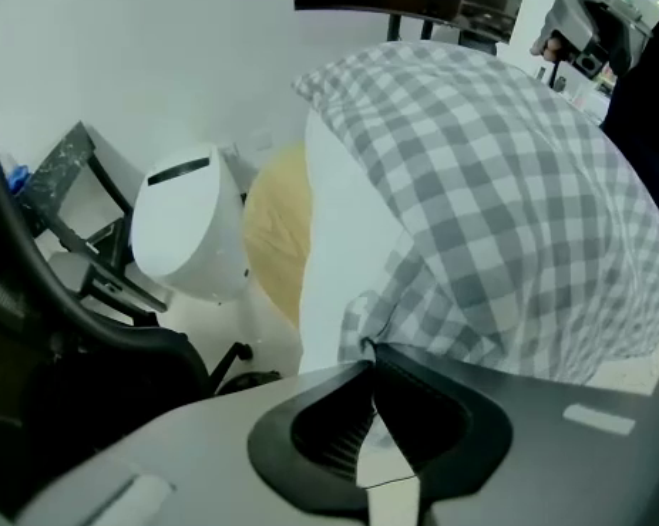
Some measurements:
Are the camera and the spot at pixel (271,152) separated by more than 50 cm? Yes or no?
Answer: Yes
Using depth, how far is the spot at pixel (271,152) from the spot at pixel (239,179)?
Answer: 23.9 cm
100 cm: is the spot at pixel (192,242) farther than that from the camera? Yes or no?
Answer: No
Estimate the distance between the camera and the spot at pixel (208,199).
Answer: 72.3 cm
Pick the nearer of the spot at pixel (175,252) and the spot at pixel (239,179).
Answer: The spot at pixel (175,252)
